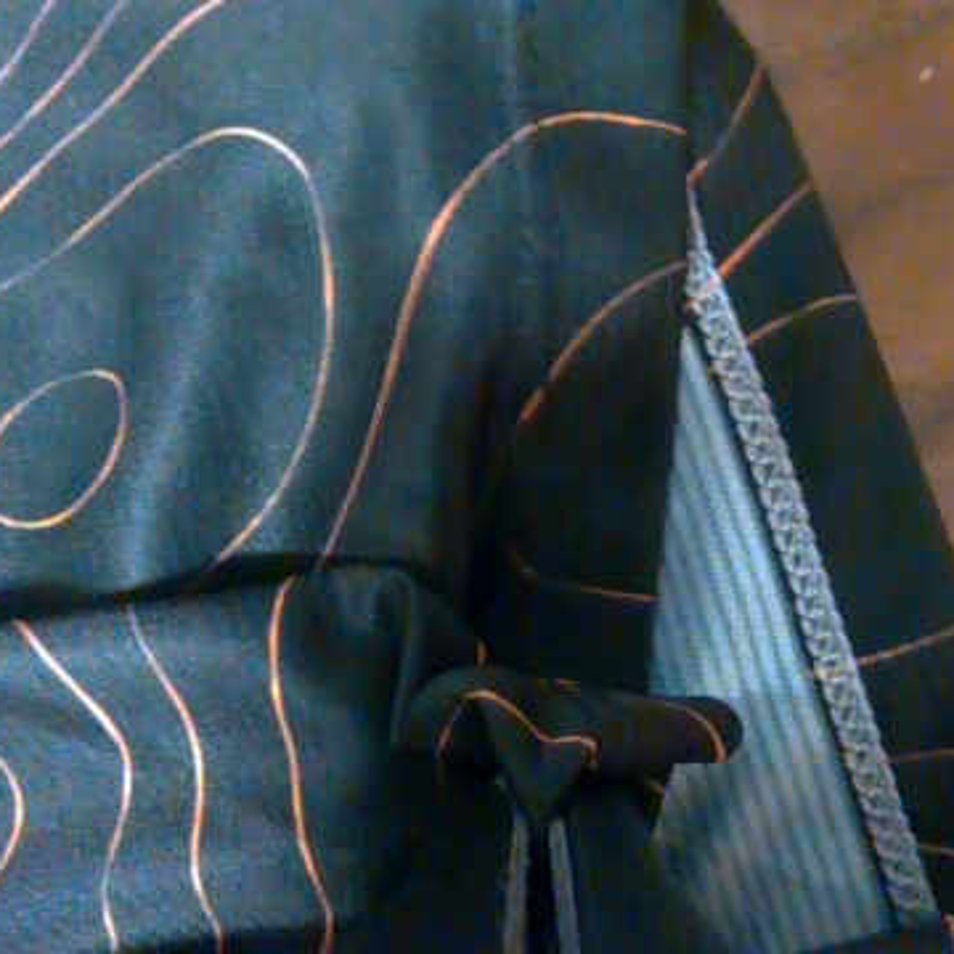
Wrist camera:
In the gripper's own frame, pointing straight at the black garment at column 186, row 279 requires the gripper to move up.
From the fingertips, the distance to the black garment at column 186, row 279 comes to 7.4 cm.
